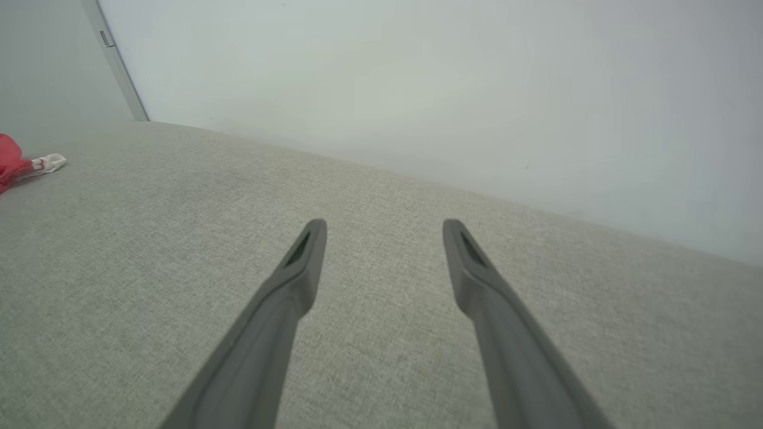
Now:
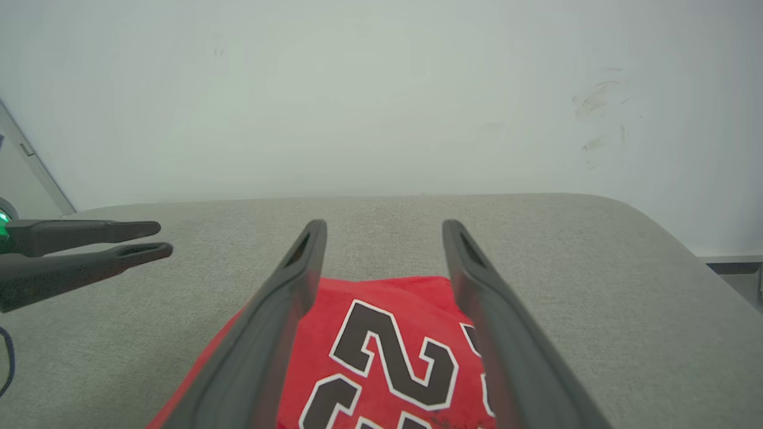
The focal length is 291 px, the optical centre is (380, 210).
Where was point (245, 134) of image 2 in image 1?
[344, 63]
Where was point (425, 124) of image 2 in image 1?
[640, 102]
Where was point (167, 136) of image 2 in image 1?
[249, 48]
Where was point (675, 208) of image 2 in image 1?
out of view
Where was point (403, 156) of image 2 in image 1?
[573, 146]
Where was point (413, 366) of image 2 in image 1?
out of view
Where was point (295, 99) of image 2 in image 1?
[431, 19]
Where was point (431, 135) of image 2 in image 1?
[641, 124]
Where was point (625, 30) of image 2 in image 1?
out of view
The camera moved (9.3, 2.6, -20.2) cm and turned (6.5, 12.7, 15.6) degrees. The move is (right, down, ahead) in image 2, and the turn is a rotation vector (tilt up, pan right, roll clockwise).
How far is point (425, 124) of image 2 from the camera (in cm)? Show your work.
Same point in image 1: (640, 102)
Lens distortion: too large to triangulate
Depth ~ 60.6 cm
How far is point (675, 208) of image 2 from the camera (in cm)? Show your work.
Same point in image 1: out of view, so can't triangulate
Depth ~ 63.7 cm
